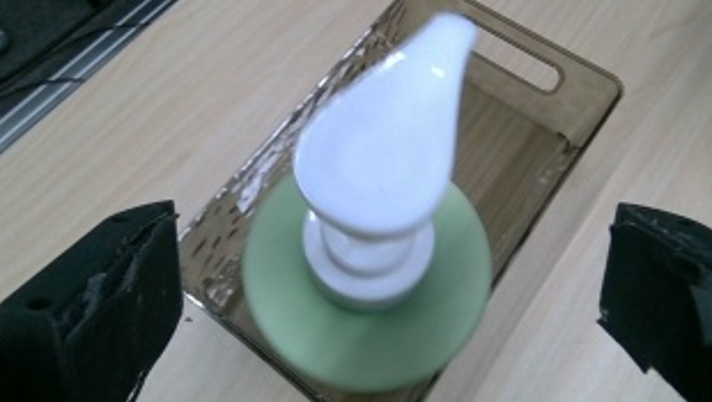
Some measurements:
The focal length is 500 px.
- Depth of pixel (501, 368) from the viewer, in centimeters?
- It's roughly 32.2 centimeters from the lens.
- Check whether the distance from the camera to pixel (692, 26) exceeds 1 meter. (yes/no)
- no
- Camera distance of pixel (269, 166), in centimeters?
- Depth: 31.4 centimeters.
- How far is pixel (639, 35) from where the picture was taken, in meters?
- Around 0.420 meters.
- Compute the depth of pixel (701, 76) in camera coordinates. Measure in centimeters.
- I'd estimate 40.5 centimeters.
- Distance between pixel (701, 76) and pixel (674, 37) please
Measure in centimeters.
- About 4.1 centimeters, straight-line.
